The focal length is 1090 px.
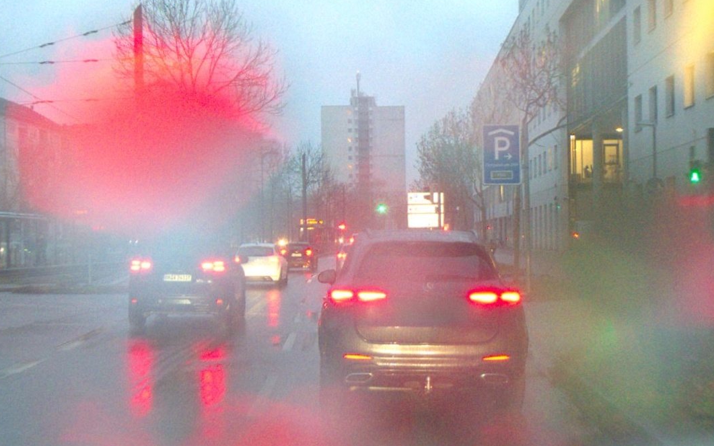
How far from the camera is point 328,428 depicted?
8655mm

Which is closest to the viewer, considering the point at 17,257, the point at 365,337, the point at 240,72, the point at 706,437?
the point at 706,437

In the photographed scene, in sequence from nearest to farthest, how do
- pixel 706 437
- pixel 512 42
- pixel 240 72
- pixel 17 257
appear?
pixel 706 437, pixel 512 42, pixel 240 72, pixel 17 257

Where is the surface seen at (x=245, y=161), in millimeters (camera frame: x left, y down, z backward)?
(5958, -3132, -59077)

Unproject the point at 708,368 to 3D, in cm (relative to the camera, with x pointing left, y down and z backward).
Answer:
(-345, 136, -1049)

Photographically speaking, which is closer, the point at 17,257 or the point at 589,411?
the point at 589,411

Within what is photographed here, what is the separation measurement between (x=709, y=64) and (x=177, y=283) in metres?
21.8

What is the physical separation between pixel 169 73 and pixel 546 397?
1418 inches

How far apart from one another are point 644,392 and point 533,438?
4.24 ft

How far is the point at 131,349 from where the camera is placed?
18911 mm

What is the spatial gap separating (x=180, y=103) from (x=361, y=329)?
117 feet

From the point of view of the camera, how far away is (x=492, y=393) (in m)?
8.69

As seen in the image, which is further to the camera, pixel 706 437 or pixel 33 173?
pixel 33 173

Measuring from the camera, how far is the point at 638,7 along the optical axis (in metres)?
44.5

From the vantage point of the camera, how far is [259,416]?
9.00 m

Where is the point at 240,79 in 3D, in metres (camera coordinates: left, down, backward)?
(4.93, -5.79, -46.58)

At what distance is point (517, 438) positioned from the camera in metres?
8.67

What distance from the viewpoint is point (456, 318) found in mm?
8761

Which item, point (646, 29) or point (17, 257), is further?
point (17, 257)

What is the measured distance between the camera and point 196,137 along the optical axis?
45782mm

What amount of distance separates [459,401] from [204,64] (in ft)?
127

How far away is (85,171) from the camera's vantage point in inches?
2786

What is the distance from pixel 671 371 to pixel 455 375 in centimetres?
276
